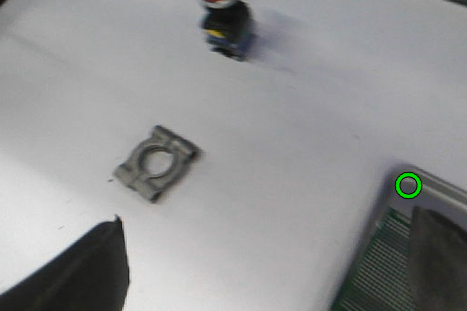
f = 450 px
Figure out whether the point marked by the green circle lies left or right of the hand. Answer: The point marked by the green circle? right.
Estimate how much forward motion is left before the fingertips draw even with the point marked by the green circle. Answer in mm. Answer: 188 mm more.
